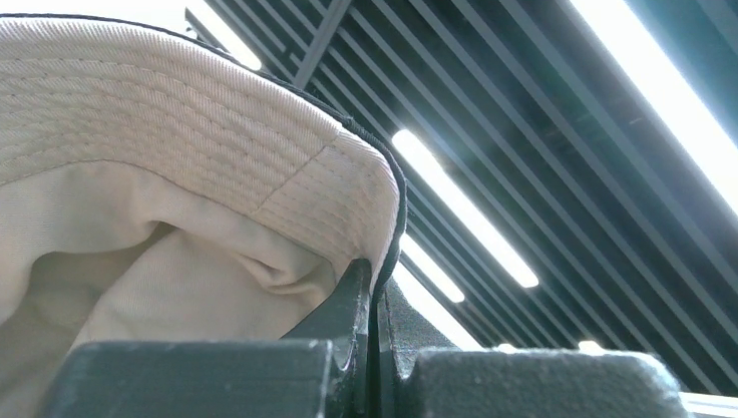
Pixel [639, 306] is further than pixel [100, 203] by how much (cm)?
194
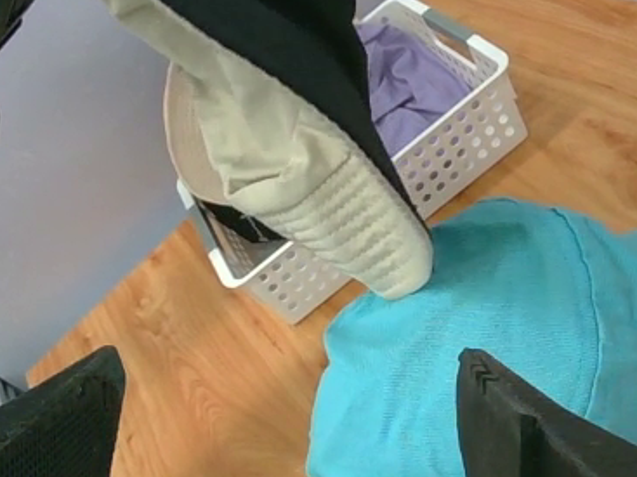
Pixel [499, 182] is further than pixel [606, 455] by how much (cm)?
55
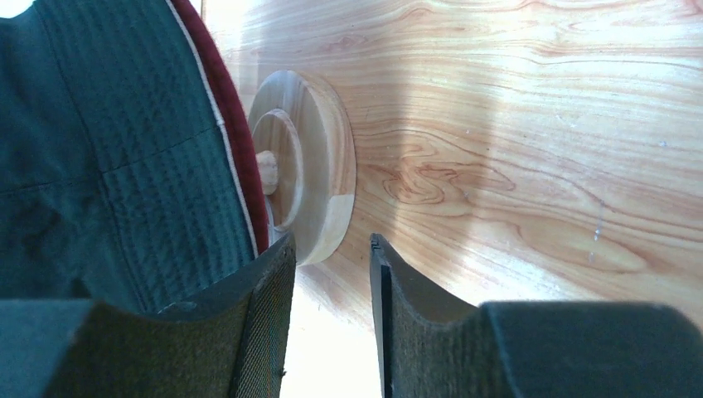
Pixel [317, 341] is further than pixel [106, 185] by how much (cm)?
16
